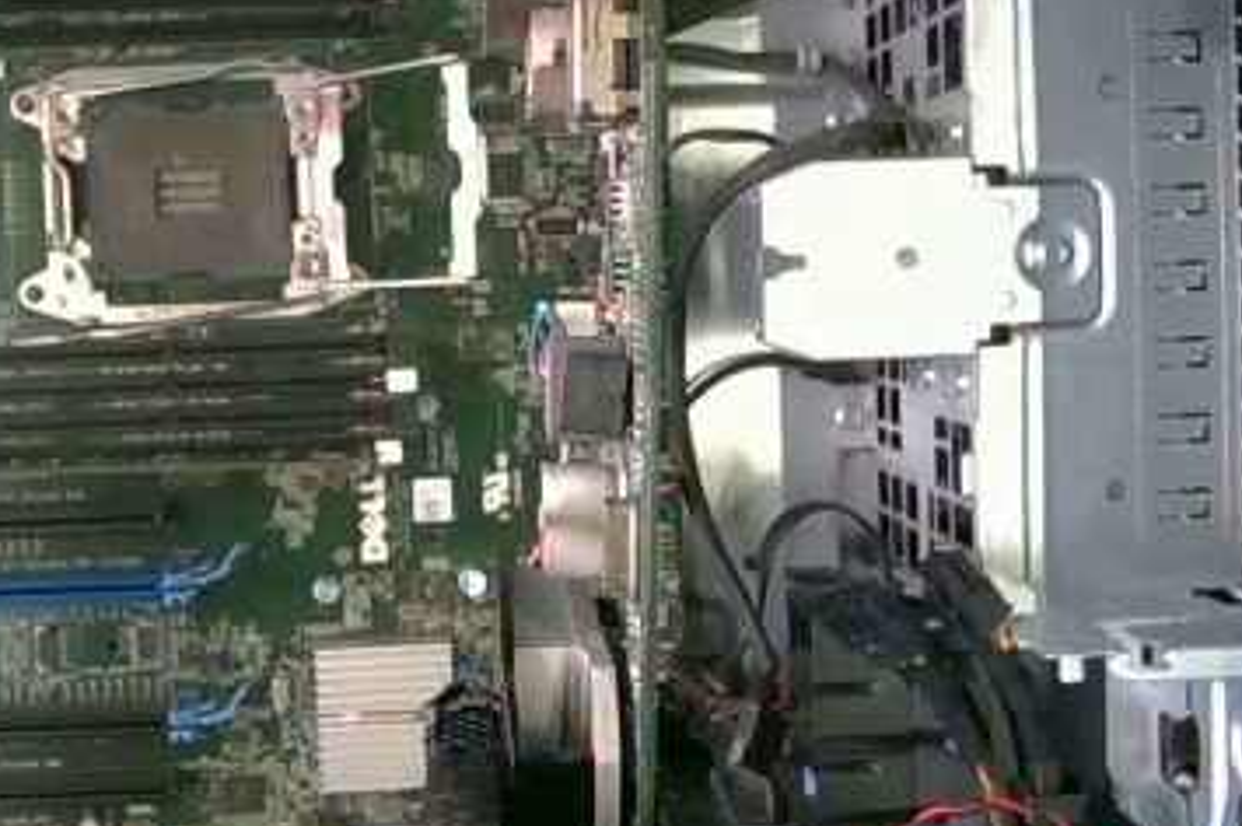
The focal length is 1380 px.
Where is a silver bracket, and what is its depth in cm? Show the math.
Position in the image: (900, 257)
Endpoints: (765, 262), (1101, 251)
Span in the image = sqrt((1101 - 765)^2 + (262 - 251)^2) = 336 px
Physical span: about 8.3 cm
Depth = focal length * physical span / span in the image = 1380 * 8.3 / 336 = 34.1 cm
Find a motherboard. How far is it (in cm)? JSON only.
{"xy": [159, 292], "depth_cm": 40.7}
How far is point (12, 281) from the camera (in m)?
0.406
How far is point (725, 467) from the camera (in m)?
0.427
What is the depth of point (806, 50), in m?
0.427
